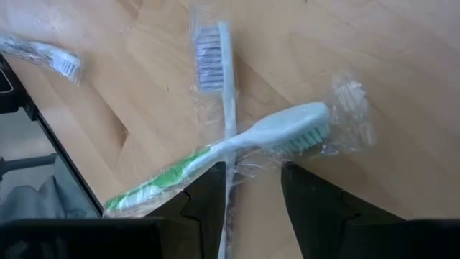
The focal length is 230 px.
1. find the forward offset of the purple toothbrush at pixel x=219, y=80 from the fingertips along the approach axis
approximately 1.4 cm
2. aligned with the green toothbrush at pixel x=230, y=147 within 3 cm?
yes
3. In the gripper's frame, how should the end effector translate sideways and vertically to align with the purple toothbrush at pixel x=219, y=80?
1.6 cm left, then 3.9 cm up
